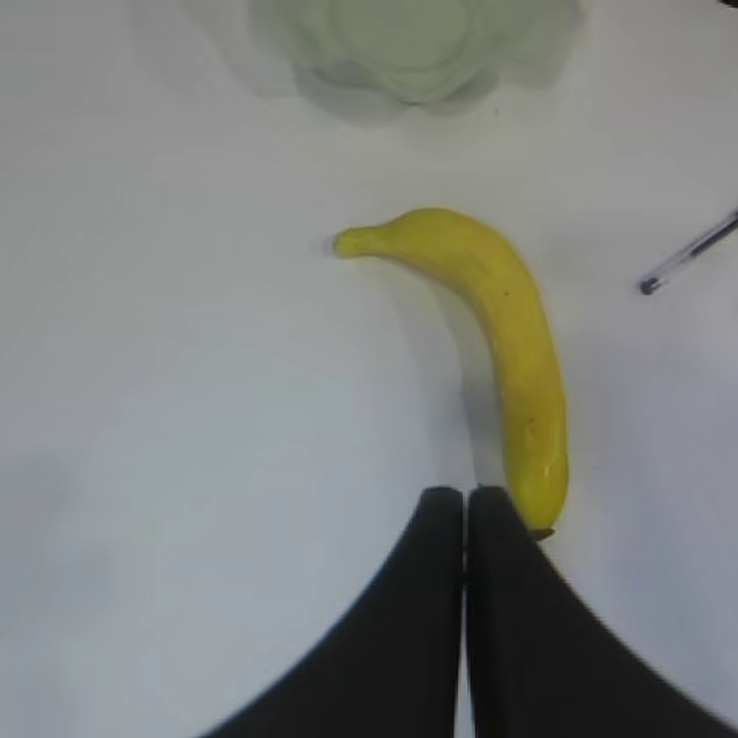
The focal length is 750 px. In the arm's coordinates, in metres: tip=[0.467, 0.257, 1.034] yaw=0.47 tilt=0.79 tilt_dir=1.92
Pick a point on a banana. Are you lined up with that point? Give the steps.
Banana: pixel (501, 329)
Spot straight below the gripper: (389, 630)
Offset right in the picture ~ 0.049 m
Offset up in the picture ~ 0.143 m
Picture right, in the arm's axes = (cos(yaw), sin(yaw)) = (cos(0.47), sin(0.47)) = (0.892, 0.453)
Picture up, in the arm's axes = (-sin(yaw), cos(yaw)) = (-0.453, 0.892)
Move = offset right * picture right + offset up * picture up = 0.049 * (0.892, 0.453) + 0.143 * (-0.453, 0.892) = (-0.021, 0.150) m
Target = tip + move = (0.467, 0.257) + (-0.021, 0.150) = (0.446, 0.407) m
Distance to move = sqrt((-0.021)**2 + 0.150**2) = 0.151 m
Lined up (within 0.02 m)? 0.151 >= 0.02, so no
